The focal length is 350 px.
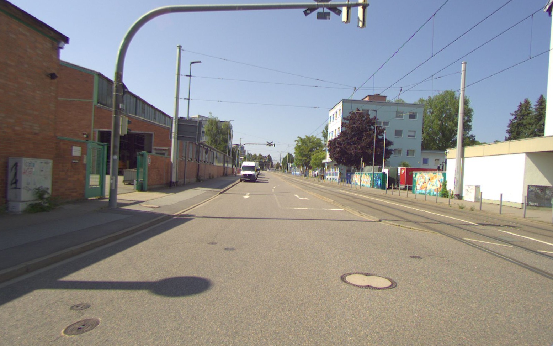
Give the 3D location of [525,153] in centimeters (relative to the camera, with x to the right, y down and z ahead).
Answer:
(1311, -100, 1880)

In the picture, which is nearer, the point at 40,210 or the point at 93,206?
the point at 40,210

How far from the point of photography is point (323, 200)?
65.1 feet

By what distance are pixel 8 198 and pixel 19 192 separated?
32 cm

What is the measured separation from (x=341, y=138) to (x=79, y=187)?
45051 mm

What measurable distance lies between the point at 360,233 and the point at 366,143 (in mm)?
45951

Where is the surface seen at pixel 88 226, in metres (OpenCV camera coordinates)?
(-4.31, 1.18, 7.98)

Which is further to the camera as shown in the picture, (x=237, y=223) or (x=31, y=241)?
(x=237, y=223)

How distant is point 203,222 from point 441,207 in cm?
1294

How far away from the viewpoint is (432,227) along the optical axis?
1019 cm

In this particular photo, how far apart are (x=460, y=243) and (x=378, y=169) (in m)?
38.1

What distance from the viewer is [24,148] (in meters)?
9.55

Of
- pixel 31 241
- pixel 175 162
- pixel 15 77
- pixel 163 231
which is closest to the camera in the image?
pixel 31 241

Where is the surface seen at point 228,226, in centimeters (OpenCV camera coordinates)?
(-132, 141, 960)

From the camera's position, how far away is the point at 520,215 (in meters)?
15.2

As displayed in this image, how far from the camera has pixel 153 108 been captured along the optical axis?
39294 millimetres

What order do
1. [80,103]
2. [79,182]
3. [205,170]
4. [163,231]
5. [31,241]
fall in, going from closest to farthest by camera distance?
[31,241] < [163,231] < [79,182] < [80,103] < [205,170]

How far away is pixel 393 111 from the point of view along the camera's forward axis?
6436 cm

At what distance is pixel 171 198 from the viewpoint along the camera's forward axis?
16.3 metres

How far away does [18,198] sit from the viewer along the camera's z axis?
899 centimetres

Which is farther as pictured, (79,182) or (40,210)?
(79,182)

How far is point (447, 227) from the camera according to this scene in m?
10.3

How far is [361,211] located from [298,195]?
9.98 m
